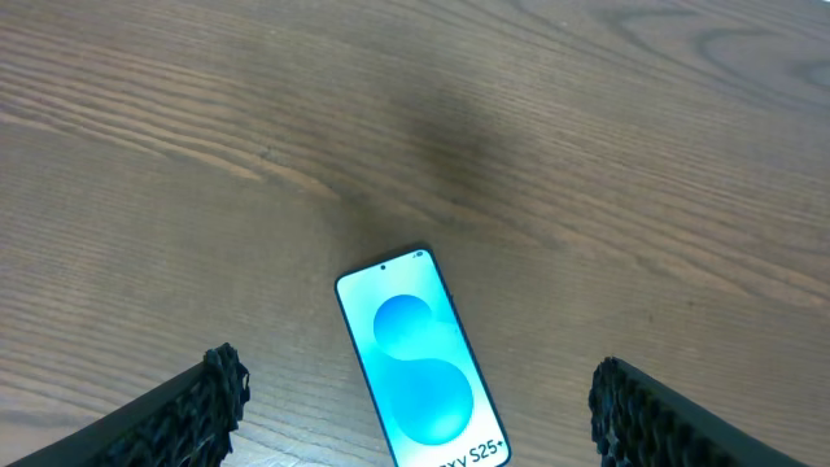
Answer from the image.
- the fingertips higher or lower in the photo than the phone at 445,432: Higher.
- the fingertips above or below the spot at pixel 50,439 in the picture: Above.
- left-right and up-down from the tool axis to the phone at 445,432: Right 1.9 cm, down 16.7 cm.
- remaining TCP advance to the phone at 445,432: 12.0 cm.
